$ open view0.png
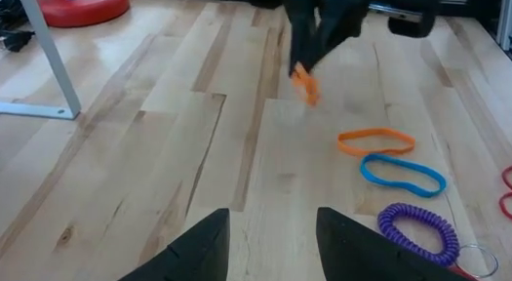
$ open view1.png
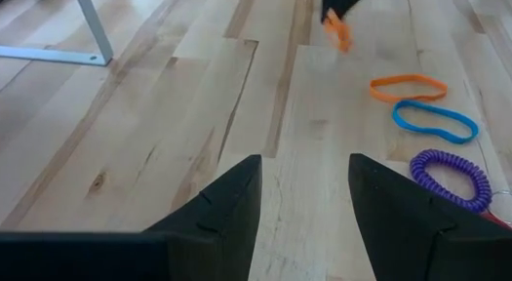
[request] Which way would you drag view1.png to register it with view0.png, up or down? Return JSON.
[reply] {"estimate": "down"}
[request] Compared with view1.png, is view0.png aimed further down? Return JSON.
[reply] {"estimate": "no"}
